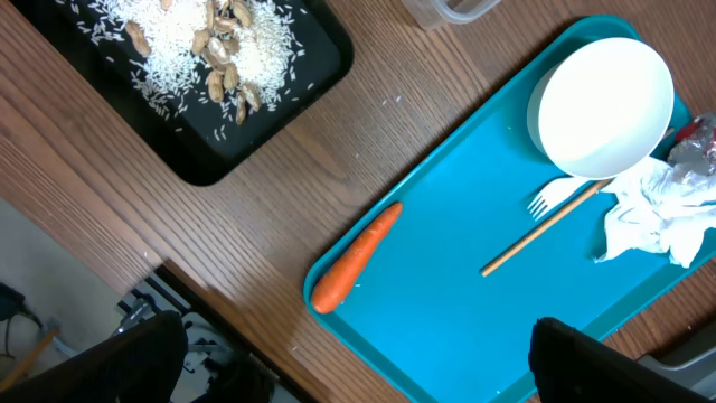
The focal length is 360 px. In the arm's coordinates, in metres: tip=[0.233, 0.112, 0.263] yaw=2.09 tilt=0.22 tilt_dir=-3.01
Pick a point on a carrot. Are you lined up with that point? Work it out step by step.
Carrot: at (331, 290)
Spot straight below the gripper: (335, 167)
Error right in the image: about -0.004 m
Error up in the image: about -0.118 m
Image right, in the arm's axes = (cos(yaw), sin(yaw)) = (cos(2.09), sin(2.09)) = (-0.496, 0.868)
Image up, in the arm's axes = (-sin(yaw), cos(yaw)) = (-0.868, -0.496)
Move = error right * image right + error up * image up = -0.004 * (-0.496, 0.868) + (-0.118) * (-0.868, -0.496) = (0.104, 0.055) m
Goal = tip + move = (0.233, 0.112) + (0.104, 0.055) = (0.337, 0.167) m
Length of the move = sqrt(0.104^2 + 0.055^2) = 0.118 m
Lined up (within 0.02 m)? 0.118 >= 0.02, so no
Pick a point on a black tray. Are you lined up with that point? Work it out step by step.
Black tray: at (203, 157)
Spot straight below the gripper: (335, 167)
Error right in the image: about -0.126 m
Error up in the image: about 0.010 m
Image right, in the arm's axes = (cos(yaw), sin(yaw)) = (cos(2.09), sin(2.09)) = (-0.496, 0.868)
Image up, in the arm's axes = (-sin(yaw), cos(yaw)) = (-0.868, -0.496)
Move = error right * image right + error up * image up = -0.126 * (-0.496, 0.868) + 0.010 * (-0.868, -0.496) = (0.054, -0.114) m
Goal = tip + move = (0.233, 0.112) + (0.054, -0.114) = (0.287, -0.002) m
Length of the move = sqrt(0.054^2 + (-0.114)^2) = 0.126 m
Lined up (within 0.02 m)? 0.126 >= 0.02, so no
